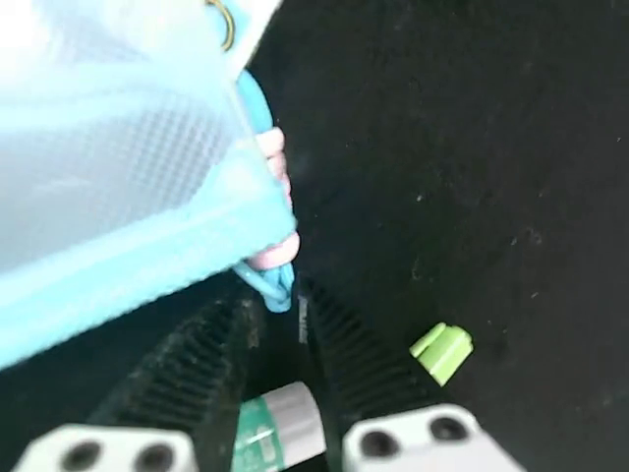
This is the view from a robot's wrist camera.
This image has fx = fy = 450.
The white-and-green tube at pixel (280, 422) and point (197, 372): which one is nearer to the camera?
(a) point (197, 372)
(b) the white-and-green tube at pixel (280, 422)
(a)
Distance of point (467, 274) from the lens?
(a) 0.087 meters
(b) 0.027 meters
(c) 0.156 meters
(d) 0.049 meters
(c)
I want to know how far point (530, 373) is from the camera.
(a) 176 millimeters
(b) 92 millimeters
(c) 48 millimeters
(a)
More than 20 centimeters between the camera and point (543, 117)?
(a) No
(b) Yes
(a)
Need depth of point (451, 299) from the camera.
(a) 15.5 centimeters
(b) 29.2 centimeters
(a)
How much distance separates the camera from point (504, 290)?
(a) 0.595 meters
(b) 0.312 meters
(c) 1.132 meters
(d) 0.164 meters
(d)
